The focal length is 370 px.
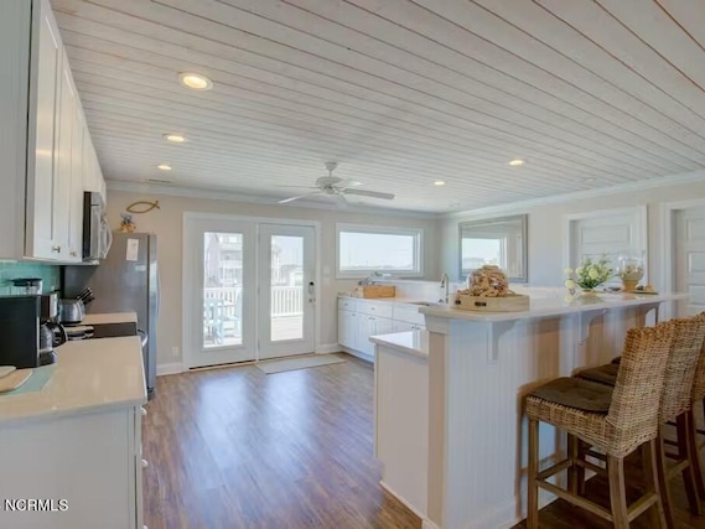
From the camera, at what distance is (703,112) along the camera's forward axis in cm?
244

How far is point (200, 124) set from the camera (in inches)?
102

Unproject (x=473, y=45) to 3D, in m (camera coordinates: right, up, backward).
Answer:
(0.54, 0.98, -1.68)

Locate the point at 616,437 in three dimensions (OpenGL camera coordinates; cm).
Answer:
(114, -75, -163)

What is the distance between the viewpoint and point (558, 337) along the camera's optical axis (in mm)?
2269

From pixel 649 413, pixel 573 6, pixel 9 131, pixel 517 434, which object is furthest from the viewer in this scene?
pixel 517 434

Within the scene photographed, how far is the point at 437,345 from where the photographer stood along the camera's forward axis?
1.80m

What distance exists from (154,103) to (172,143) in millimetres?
781

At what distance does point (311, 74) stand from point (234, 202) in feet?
11.2

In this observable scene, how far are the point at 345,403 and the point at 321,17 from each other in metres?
3.21

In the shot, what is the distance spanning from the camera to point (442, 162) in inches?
140

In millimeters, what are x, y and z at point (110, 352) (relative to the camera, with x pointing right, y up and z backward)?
(-1362, -496, -2083)

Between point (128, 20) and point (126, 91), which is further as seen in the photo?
point (126, 91)

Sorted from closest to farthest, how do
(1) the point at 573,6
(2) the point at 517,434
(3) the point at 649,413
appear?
(1) the point at 573,6
(3) the point at 649,413
(2) the point at 517,434

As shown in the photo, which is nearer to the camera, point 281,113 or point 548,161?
point 281,113

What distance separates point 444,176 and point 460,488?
308cm

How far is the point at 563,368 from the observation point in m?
2.30

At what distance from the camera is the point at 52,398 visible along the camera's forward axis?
4.30 ft

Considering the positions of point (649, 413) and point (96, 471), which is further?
point (649, 413)

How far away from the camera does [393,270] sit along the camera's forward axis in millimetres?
6580

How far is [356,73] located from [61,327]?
84.5 inches

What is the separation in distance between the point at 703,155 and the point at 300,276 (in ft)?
15.2

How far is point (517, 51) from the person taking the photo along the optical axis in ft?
5.68
